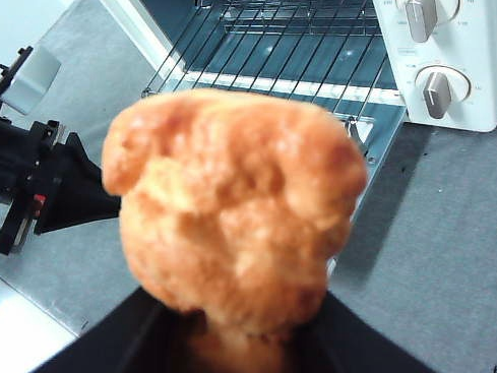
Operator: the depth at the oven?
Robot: It's roughly 516 millimeters from the lens.
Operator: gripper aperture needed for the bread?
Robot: I'd estimate 44 millimeters.
